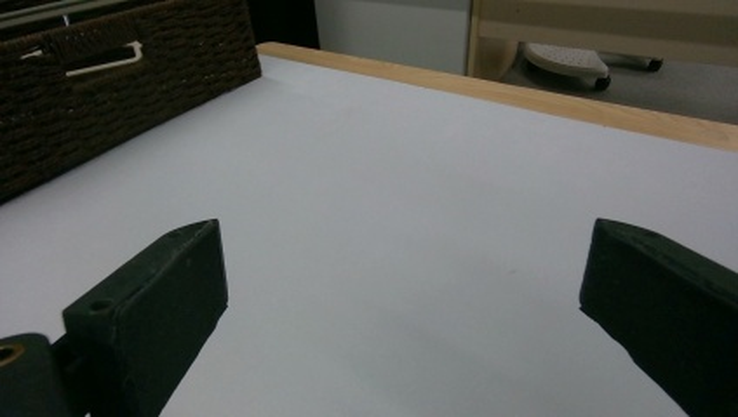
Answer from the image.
[request] If you stretched a string from the basket seen at [107, 96] straight to the spot at pixel [20, 47], how long would it be in inches? Return JSON.
[reply] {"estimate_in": 2.9}
[request] depth of the spot at pixel [695, 365]
(in inches) Return JSON.
[reply] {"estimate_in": 2.6}
[request] Can you tell how much farther the camera is from the basket seen at [107, 96] than from the spot at pixel [570, 330] in inches? Return JSON.
[reply] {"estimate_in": 7.0}
